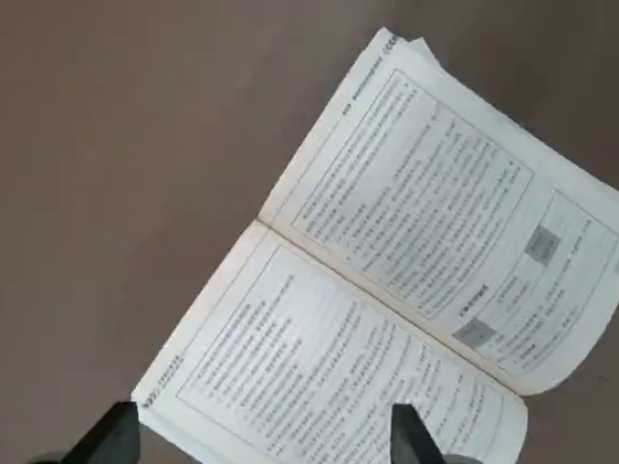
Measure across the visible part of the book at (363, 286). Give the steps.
Physical size: about 23.5 cm
Edges: (258, 216), (523, 395)
Size in pixels = sqrt((523 - 258)^2 + (395 - 216)^2) = 320 px
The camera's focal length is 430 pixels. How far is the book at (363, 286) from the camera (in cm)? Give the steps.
Depth = focal length * physical size / size in pixels = 430 * 23.5 / 320 = 31.6 cm
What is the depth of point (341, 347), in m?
0.281
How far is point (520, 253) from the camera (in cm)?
28.9
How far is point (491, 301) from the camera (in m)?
0.291
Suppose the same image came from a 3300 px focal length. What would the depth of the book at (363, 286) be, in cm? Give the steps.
Depth = focal length * physical size / size in pixels = 3300 * 23.5 / 320 = 242.3 cm
